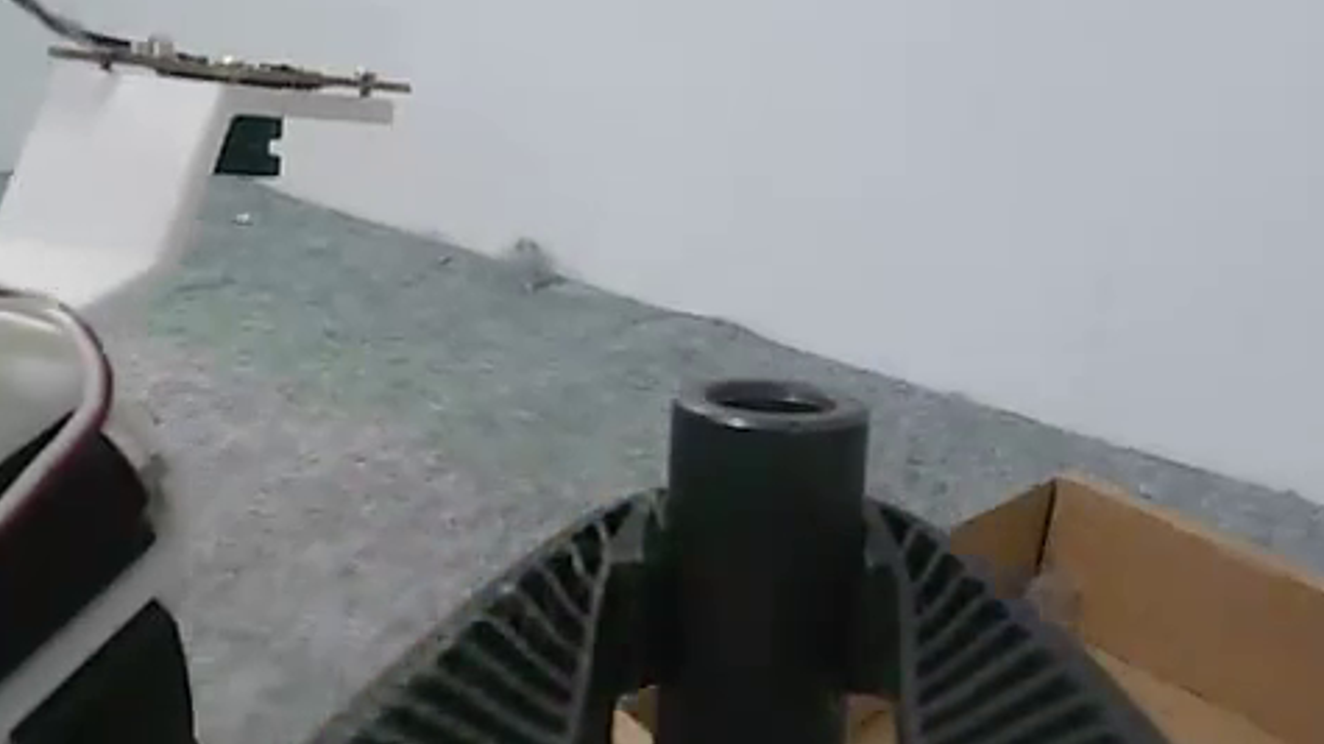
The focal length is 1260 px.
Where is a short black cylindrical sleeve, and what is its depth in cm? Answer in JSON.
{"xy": [756, 572], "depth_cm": 11.2}
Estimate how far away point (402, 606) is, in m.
0.329
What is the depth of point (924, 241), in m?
0.505
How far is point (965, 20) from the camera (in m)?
0.477
